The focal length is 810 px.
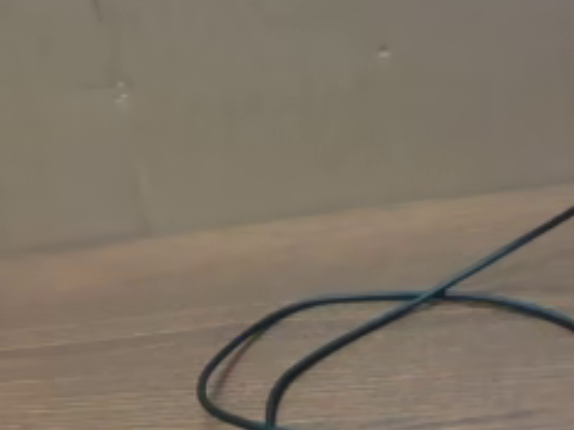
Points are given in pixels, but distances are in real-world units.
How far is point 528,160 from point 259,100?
195 mm

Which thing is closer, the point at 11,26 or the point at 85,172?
the point at 11,26

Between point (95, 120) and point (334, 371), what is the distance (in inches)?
11.59

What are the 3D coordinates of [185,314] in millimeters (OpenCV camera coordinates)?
(-67, 65, 520)

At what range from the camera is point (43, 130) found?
2.044ft

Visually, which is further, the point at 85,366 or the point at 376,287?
the point at 376,287

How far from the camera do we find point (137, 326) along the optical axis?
20.26 inches

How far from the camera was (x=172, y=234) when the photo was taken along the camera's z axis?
0.645 metres

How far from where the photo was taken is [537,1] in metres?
0.578

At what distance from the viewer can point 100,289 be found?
0.573 meters

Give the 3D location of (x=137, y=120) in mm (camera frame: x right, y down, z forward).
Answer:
(-116, -73, 618)

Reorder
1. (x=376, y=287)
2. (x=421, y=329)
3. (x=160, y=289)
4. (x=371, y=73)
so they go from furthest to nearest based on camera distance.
1. (x=371, y=73)
2. (x=160, y=289)
3. (x=376, y=287)
4. (x=421, y=329)

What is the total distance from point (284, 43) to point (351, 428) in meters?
0.300

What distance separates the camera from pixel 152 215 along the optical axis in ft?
2.121

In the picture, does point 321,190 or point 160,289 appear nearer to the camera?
point 160,289

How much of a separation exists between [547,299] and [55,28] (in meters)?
0.383

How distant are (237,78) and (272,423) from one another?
28.6 centimetres

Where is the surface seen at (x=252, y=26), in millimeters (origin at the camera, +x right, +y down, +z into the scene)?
(-27, -134, 589)

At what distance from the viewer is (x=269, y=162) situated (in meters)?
0.626

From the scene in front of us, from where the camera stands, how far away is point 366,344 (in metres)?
0.462

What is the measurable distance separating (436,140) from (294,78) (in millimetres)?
111

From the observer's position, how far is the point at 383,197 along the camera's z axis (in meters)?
0.633

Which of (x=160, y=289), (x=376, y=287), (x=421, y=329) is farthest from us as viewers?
(x=160, y=289)
